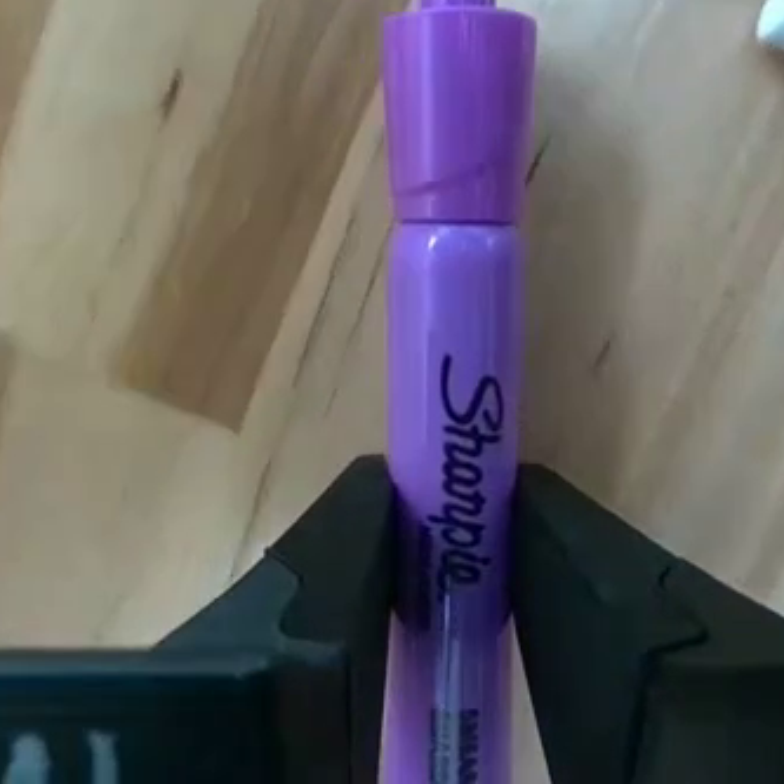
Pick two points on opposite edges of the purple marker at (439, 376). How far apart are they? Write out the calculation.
True size ≈ 1.5 cm
Endpoints: (389, 376), (519, 376)
Size in the image = 519 − 389 = 130 px
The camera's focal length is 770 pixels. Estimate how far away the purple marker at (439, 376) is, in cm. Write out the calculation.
Depth = focal length × true size / size in the image = 770 × 1.5 / 130 = 8.9 cm
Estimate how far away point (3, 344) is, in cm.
10.1
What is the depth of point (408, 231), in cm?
8.4
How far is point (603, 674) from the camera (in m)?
0.066
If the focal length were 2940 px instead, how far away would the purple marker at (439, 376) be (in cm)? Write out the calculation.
Depth = focal length × true size / size in the image = 2940 × 1.5 / 130 = 33.9 cm
